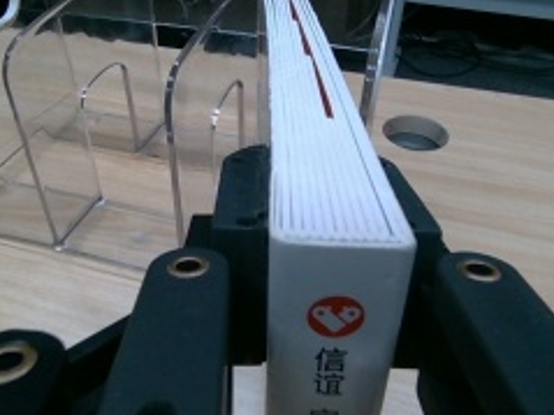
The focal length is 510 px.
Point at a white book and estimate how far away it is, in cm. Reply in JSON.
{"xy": [341, 246], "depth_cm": 6.7}
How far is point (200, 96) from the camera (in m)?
0.239
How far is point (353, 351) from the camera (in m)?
0.074
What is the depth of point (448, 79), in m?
1.805
